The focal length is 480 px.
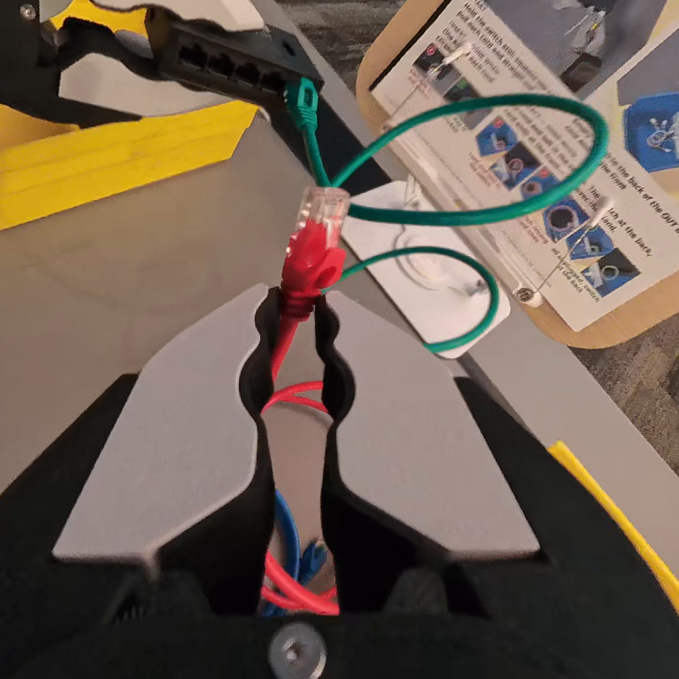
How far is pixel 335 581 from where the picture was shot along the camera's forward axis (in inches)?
14.26

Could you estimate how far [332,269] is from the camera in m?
0.134

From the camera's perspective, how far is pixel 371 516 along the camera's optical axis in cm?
7.0

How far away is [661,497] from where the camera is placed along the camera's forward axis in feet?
1.948

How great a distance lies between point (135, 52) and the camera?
0.734 ft

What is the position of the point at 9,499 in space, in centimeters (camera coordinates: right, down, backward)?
(-5.0, 2.4, -6.8)

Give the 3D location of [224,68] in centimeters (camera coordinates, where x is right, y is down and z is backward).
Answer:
(-5.9, -13.5, -22.6)

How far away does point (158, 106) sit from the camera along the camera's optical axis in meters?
0.231

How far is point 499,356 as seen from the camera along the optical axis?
57.8cm

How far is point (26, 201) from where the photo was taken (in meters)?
0.357

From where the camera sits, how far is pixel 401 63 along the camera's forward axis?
425 millimetres
